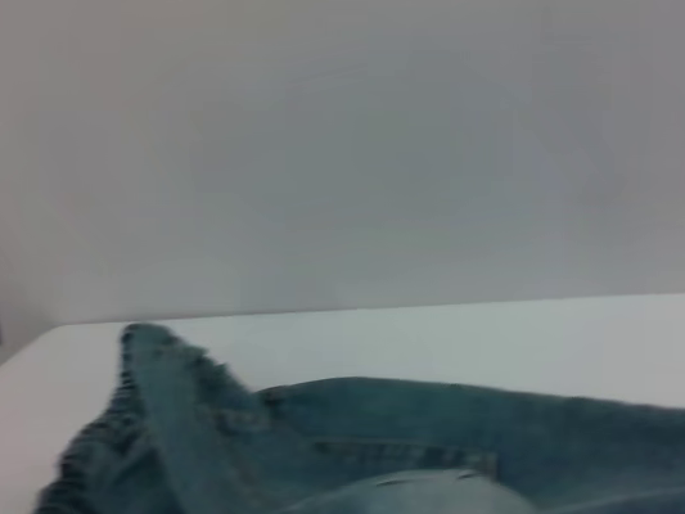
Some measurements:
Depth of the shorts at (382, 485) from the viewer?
Close to 11.3 inches.
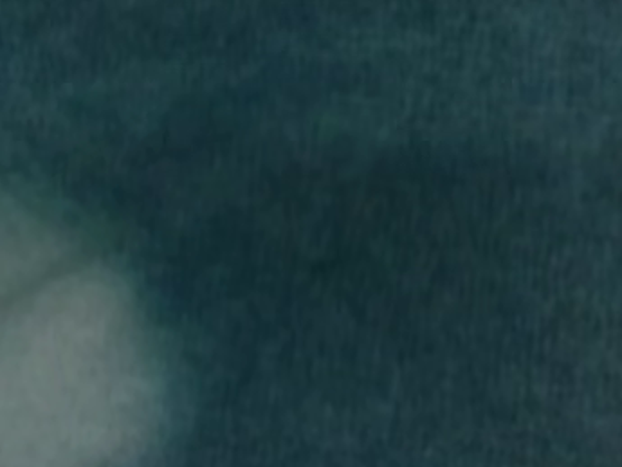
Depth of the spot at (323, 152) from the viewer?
Close to 8.3 inches.
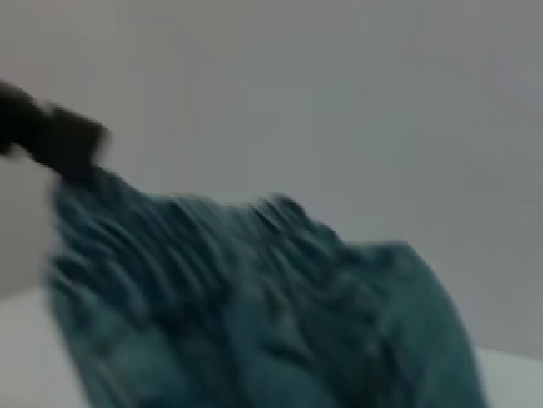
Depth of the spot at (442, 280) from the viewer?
Close to 21.2 inches.
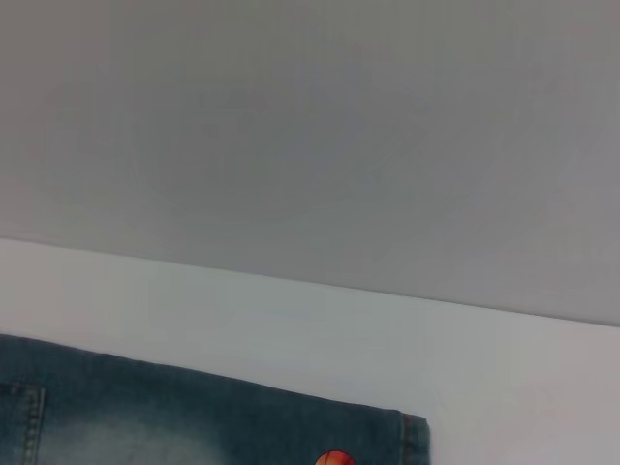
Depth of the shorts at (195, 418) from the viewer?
Close to 15.7 inches.
